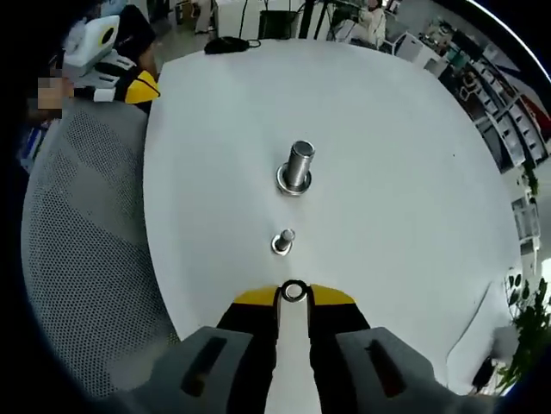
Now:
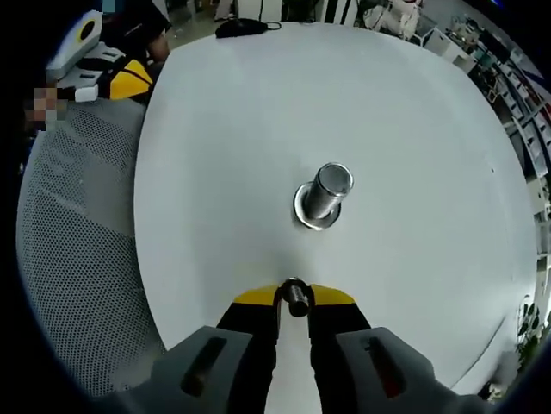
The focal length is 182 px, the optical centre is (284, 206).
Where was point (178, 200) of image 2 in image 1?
[186, 184]
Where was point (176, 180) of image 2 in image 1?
[183, 169]
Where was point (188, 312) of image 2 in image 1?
[195, 275]
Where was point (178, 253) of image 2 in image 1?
[187, 224]
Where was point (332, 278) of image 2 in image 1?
[312, 233]
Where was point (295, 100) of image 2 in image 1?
[274, 107]
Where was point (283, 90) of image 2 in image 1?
[264, 99]
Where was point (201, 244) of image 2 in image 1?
[207, 215]
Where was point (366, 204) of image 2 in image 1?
[332, 179]
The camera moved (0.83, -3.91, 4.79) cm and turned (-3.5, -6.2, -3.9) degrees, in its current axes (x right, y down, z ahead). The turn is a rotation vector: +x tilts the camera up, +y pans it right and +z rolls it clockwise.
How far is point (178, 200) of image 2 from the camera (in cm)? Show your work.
Same point in image 1: (186, 184)
Lens distortion: too large to triangulate
Depth by eye ≈ 14.9 cm
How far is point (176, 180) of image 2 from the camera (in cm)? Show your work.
Same point in image 1: (183, 169)
Lens distortion: too large to triangulate
Depth by eye ≈ 15.4 cm
